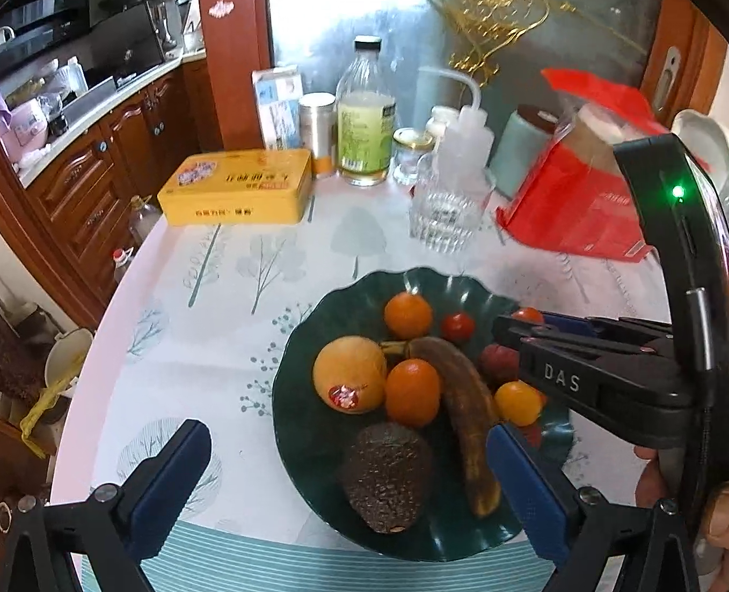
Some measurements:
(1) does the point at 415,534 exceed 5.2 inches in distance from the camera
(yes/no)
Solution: Yes
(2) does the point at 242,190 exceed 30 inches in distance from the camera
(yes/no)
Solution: No
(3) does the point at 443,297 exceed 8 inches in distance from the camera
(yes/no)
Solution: Yes
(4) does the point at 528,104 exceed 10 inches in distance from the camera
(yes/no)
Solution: Yes
